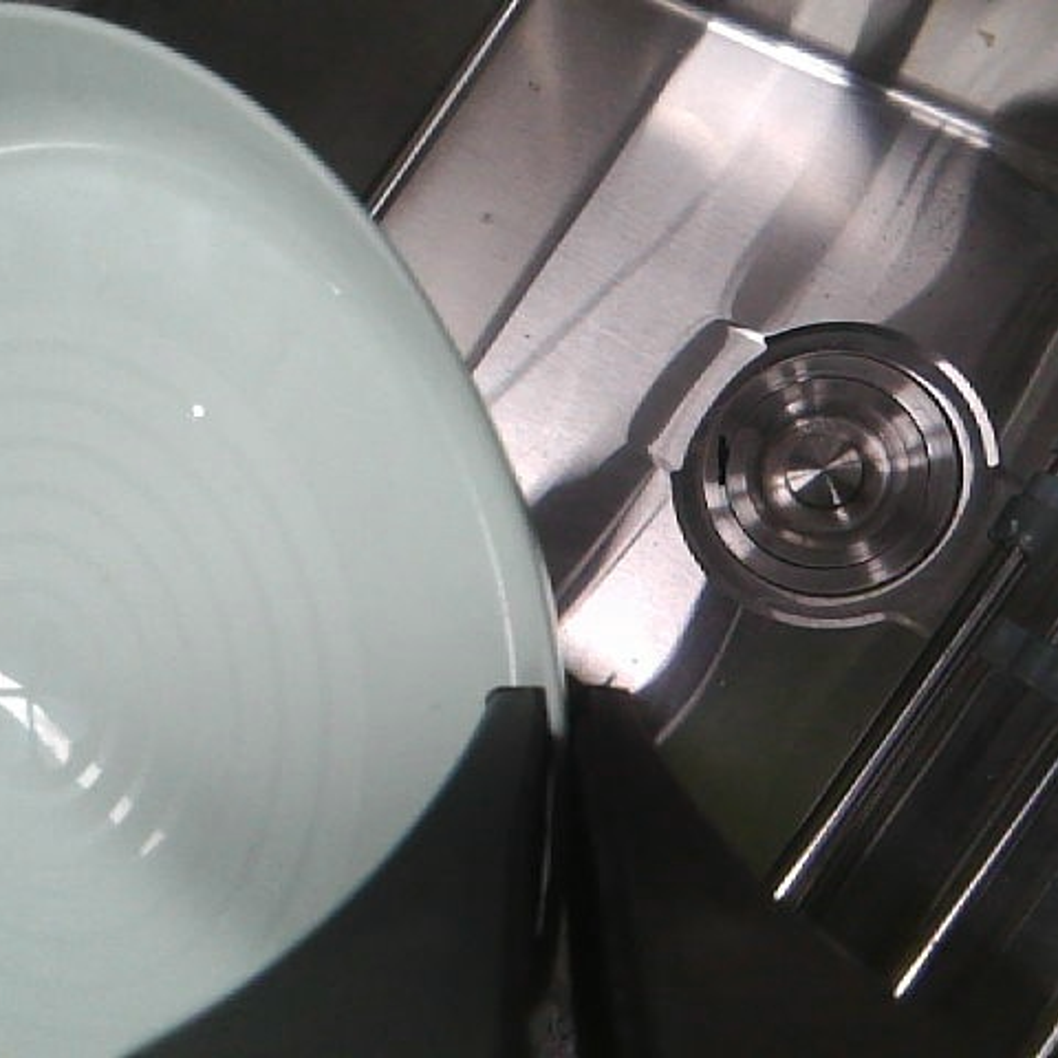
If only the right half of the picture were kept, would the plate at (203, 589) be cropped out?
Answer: yes
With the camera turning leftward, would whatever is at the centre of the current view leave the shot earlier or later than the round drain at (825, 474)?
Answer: later
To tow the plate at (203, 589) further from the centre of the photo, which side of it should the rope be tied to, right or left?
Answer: left
